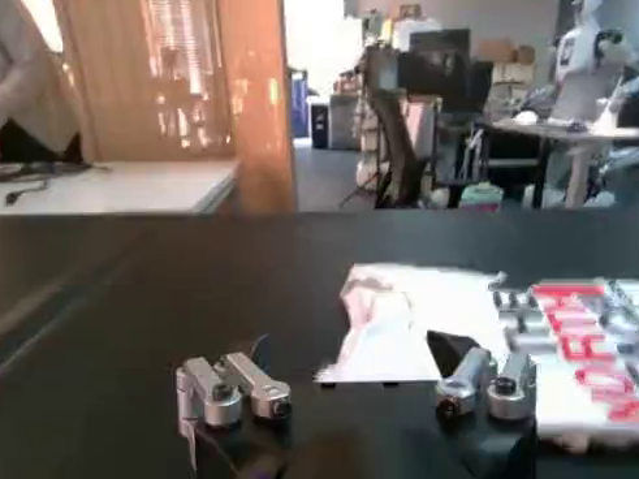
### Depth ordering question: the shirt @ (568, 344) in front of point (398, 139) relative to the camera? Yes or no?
yes

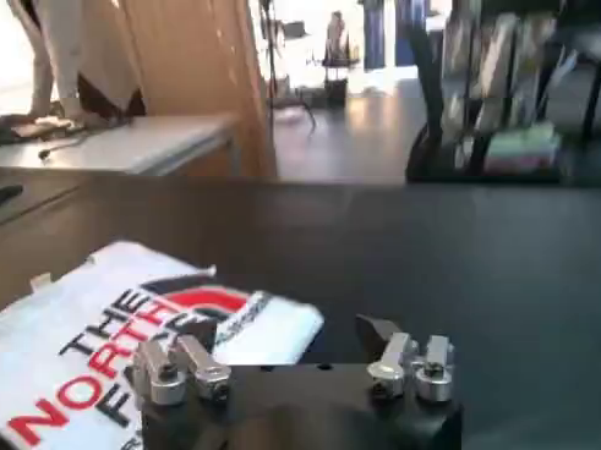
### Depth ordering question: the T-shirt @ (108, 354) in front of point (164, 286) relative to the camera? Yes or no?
yes

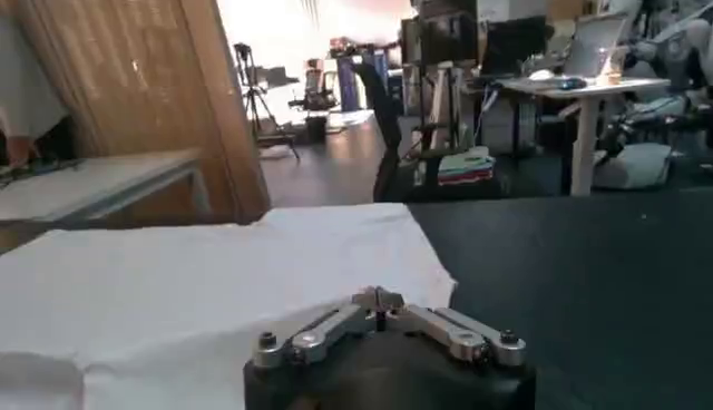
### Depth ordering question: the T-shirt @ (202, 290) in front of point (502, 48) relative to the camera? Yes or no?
yes

